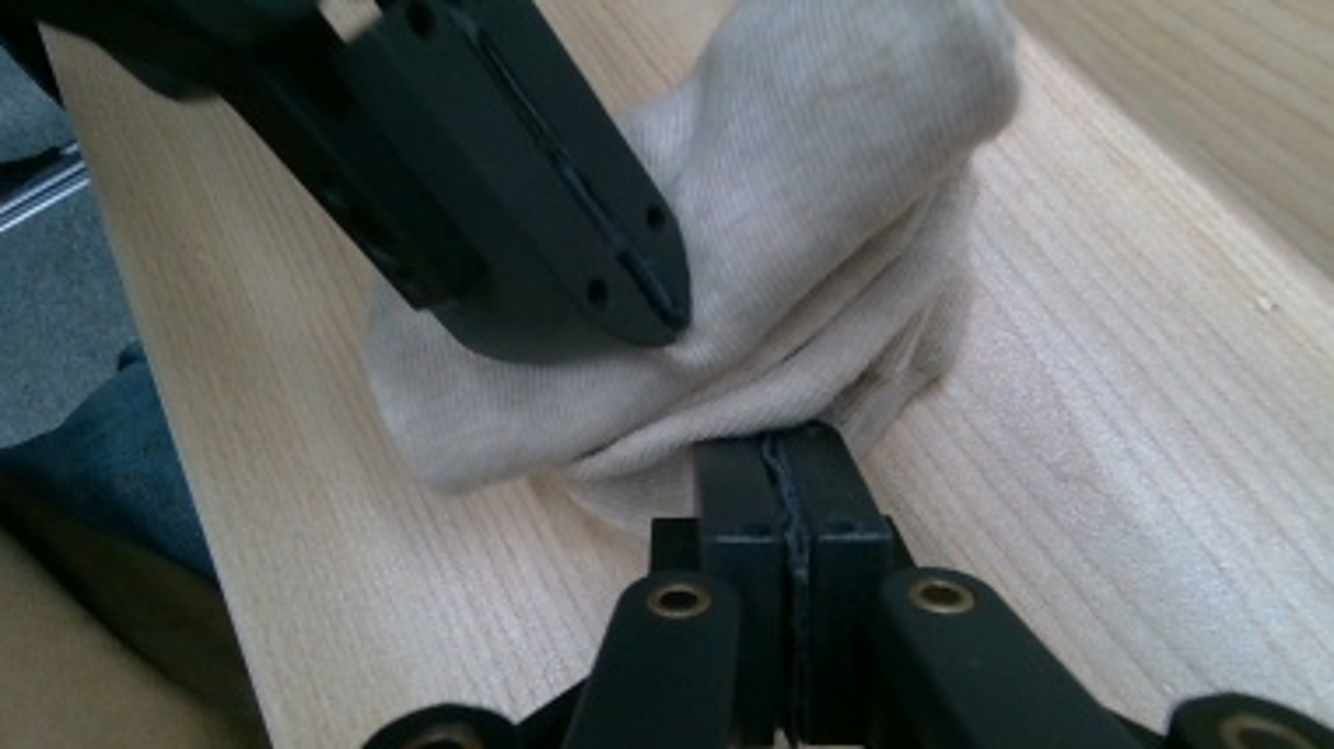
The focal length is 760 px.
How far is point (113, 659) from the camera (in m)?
0.157
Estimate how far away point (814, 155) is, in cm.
7.4
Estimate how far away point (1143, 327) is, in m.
0.114
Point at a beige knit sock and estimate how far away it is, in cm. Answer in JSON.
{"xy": [807, 145], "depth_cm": 7.4}
